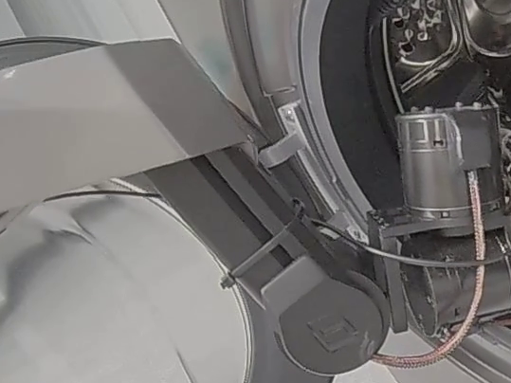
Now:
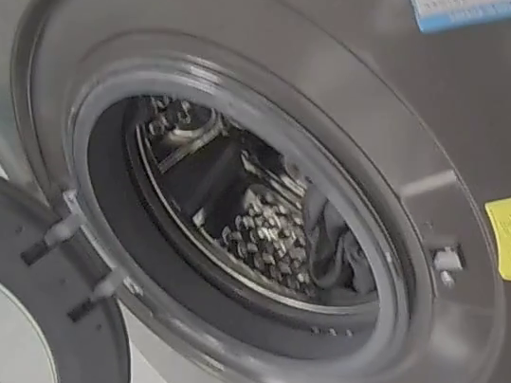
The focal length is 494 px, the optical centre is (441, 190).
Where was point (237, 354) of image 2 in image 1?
[493, 339]
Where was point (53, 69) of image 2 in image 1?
out of view
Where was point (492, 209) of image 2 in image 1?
out of view
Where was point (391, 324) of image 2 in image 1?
out of view
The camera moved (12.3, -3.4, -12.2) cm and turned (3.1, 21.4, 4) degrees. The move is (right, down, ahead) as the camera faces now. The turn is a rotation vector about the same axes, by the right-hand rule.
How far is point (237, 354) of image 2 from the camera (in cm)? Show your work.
Match in image 1: (493, 339)
Lens distortion: too large to triangulate
Estimated depth: about 47.5 cm
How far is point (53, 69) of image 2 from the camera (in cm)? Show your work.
Match in image 1: out of view, so can't triangulate
Estimated depth: about 31.4 cm
